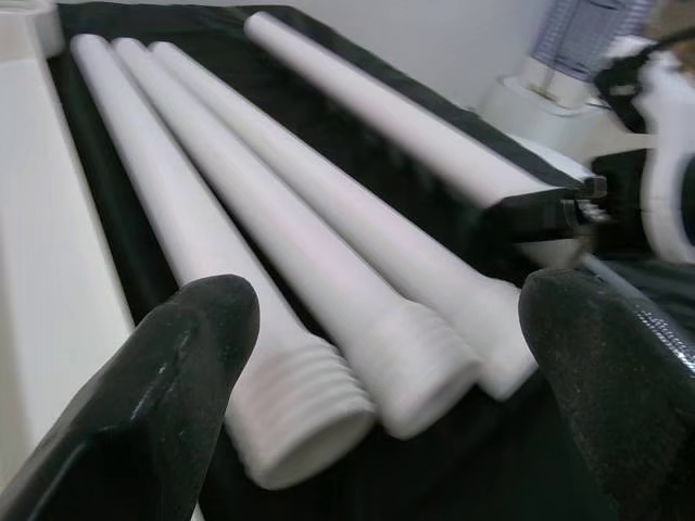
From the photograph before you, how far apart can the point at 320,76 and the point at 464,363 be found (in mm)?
309

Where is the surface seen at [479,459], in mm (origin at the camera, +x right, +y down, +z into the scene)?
(50, 79, 176)

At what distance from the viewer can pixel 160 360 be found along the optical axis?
0.063 m

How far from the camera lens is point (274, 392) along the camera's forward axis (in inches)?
5.40

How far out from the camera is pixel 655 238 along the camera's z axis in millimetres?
214

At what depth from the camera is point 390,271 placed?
0.219 meters

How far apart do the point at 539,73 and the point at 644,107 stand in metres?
0.942

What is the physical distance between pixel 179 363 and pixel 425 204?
266mm

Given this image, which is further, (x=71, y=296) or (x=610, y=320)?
(x=71, y=296)

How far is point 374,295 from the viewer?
0.597 ft

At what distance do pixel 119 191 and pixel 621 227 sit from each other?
0.853 ft

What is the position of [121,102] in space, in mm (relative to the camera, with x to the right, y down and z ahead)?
(-146, -100, 278)

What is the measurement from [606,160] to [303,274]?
16.7 centimetres

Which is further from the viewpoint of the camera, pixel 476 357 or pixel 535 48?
pixel 535 48

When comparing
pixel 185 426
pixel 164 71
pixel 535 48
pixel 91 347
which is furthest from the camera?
pixel 535 48

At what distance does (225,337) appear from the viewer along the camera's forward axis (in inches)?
3.23

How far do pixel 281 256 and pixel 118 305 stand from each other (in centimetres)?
7.2

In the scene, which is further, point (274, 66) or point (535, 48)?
point (535, 48)

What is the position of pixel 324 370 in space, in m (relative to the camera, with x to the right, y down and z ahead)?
(-0.009, 0.034, 0.139)

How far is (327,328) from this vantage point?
0.615ft

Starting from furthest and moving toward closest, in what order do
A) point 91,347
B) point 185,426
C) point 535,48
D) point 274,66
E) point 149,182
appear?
point 535,48 → point 274,66 → point 149,182 → point 91,347 → point 185,426

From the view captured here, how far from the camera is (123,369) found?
6.2 centimetres

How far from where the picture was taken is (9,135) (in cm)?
23.3
